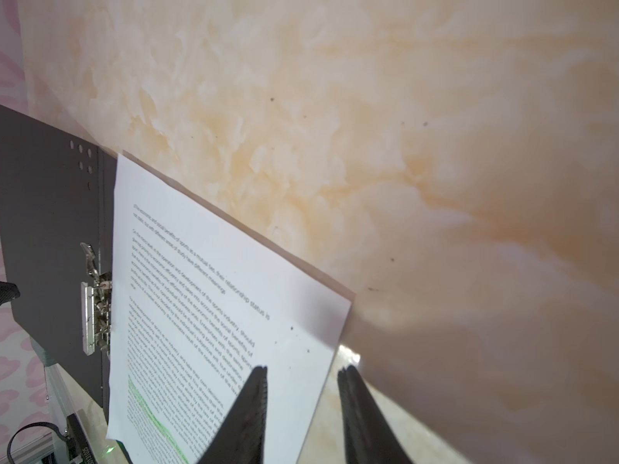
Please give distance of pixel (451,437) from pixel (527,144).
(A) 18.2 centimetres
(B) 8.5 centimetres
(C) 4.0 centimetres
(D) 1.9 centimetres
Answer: B
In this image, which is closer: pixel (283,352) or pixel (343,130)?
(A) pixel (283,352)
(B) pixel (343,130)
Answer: B
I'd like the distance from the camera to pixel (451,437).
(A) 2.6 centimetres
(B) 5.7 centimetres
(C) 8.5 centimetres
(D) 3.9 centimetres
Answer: C
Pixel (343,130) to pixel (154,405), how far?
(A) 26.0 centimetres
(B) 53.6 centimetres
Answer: A
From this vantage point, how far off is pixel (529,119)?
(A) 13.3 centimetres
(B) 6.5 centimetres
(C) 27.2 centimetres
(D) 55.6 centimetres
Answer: B
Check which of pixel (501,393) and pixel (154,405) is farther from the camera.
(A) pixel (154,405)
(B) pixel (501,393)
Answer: A
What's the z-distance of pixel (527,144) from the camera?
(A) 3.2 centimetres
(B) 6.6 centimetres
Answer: B
